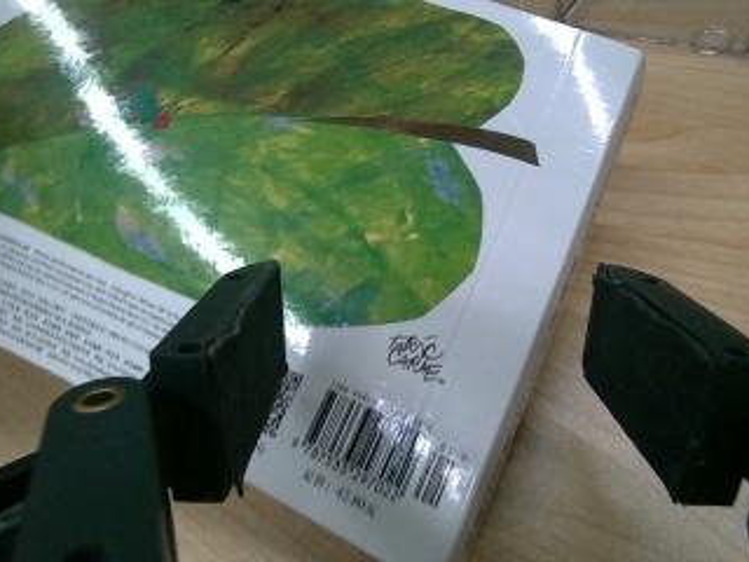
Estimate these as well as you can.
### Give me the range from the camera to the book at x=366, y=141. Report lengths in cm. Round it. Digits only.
12

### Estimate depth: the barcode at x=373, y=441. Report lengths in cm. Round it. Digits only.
10

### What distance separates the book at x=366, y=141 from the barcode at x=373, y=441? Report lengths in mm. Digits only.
68

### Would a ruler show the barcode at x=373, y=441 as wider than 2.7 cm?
Nope

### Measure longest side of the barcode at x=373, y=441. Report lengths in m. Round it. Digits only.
0.03

